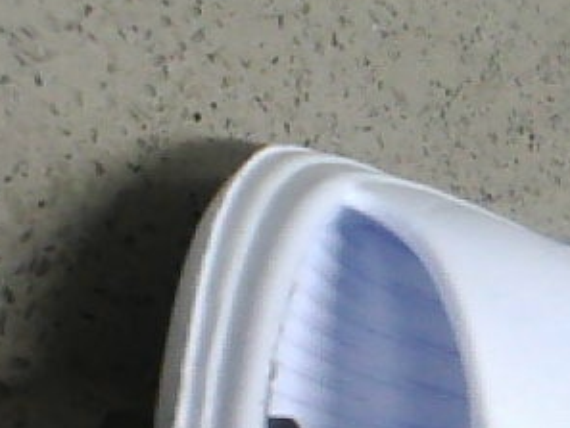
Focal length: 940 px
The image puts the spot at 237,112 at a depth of 17.7 cm.
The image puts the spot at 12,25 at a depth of 14.2 cm.
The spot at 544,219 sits 26.2 cm from the camera.
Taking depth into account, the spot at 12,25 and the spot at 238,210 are 4.9 cm apart.
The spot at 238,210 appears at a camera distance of 12.3 cm.
